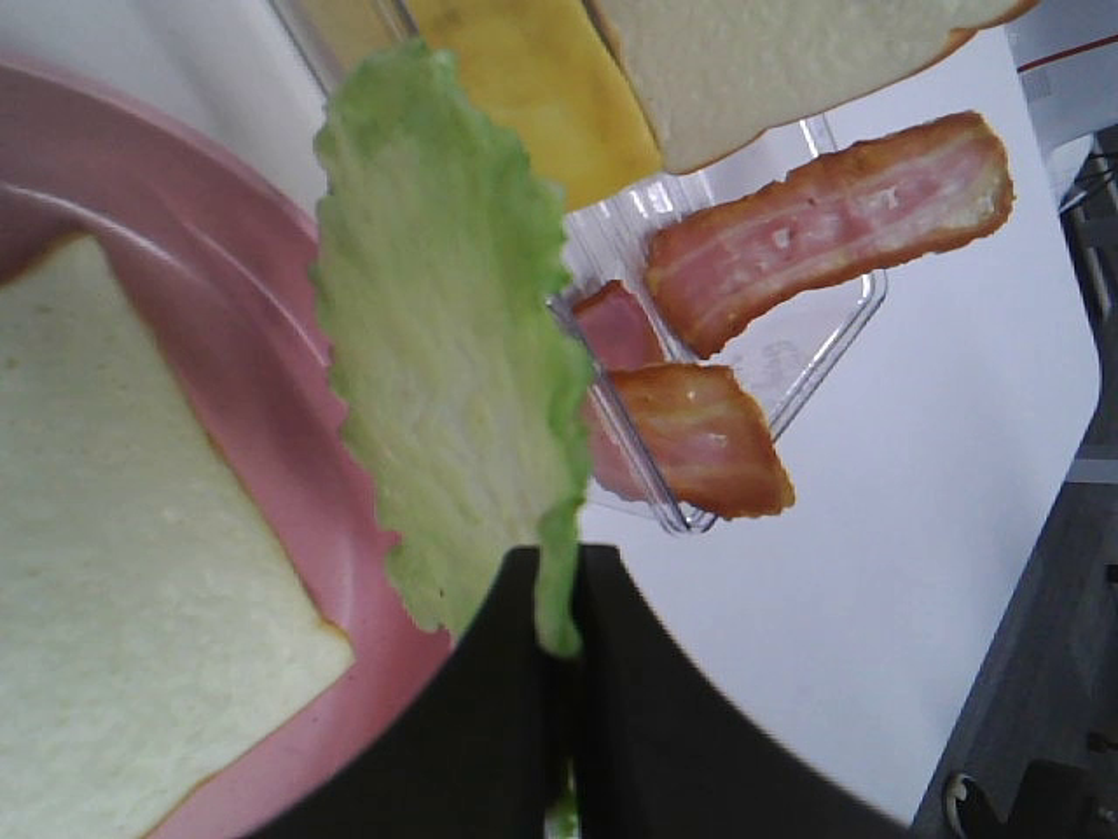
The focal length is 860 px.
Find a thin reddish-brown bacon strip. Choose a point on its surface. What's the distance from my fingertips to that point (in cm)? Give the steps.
Where the fingertips would meet: pixel (554, 608), depth: about 12.1 cm
Thin reddish-brown bacon strip: pixel (902, 196), depth: about 28.4 cm
Ahead = object depth - fingertip depth = 28.4 - 12.1 = 16.3 cm
Right of the fingertips: about 11.4 cm
Down from the fingertips: about -9.2 cm
Straight-line distance = sqrt(ahead^2 + right^2 + down^2) = sqrt(16.3^2 + 11.4^2 + (-9.2)^2) = 21.9 cm
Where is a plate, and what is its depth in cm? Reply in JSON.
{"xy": [212, 252], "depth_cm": 19.0}
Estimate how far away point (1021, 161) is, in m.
0.509
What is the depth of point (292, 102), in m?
0.219
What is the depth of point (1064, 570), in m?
2.351
